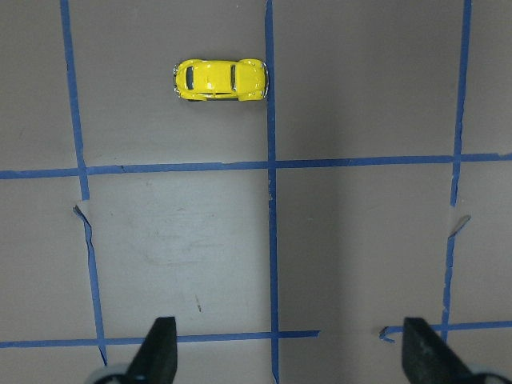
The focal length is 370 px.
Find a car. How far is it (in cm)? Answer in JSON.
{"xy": [202, 80], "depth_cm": 43.4}
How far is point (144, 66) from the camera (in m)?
0.45
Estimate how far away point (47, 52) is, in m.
0.45
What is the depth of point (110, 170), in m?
0.47
